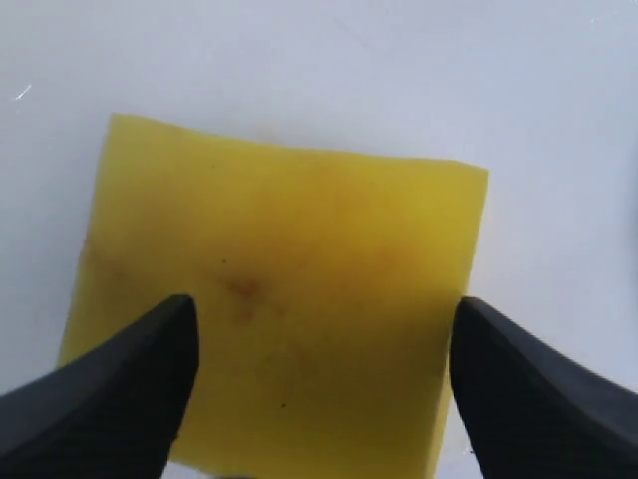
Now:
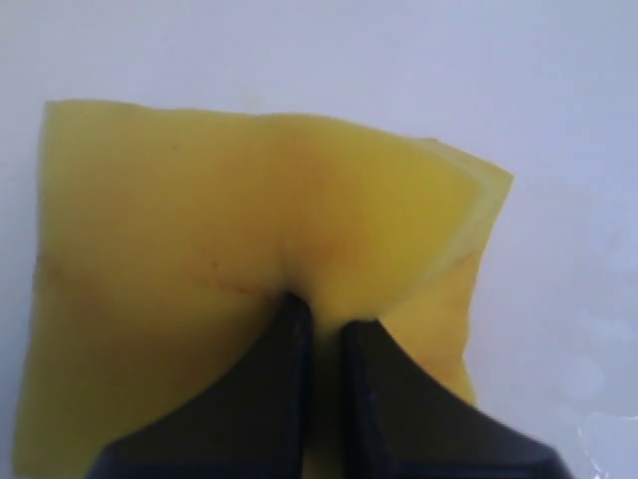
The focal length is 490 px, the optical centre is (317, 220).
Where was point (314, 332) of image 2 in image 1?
on the gripper
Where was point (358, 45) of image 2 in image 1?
[382, 139]
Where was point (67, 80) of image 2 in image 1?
[129, 79]
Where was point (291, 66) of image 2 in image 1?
[320, 137]
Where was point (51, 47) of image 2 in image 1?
[123, 44]
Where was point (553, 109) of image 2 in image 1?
[527, 257]
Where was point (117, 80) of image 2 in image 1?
[171, 94]
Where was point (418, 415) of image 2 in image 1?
on the gripper
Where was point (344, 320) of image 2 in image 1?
on the gripper
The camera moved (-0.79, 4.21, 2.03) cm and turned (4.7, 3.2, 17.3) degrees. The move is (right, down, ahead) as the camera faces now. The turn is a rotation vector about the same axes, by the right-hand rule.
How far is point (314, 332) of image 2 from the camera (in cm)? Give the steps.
Same point in image 1: it moves with the camera, so can't triangulate
Depth by eye: about 10.2 cm
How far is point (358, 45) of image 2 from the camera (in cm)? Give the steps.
Same point in image 1: (382, 139)
Lens distortion: small
Without the rotation = (382, 139) rotated by (-4.7, -3.2, -17.3) degrees = (334, 168)
Shift in y = 168 - 45 = 123 px
Pixels from centre = 168 - 220 = -52 px
Depth = (focal length * move down - pixels from centre * move ahead) / shift = (490 * 4.21 - (-52) * 2.03) / 123 = (2062.9 - (-105.56)) / 123 = 2168.46 / 123 = 17.6 cm
